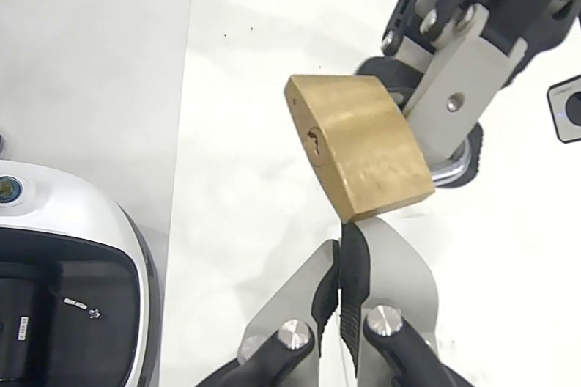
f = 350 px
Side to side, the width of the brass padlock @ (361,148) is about 3 centimeters.
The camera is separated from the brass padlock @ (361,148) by 11 centimeters.
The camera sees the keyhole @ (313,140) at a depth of 11 centimeters.
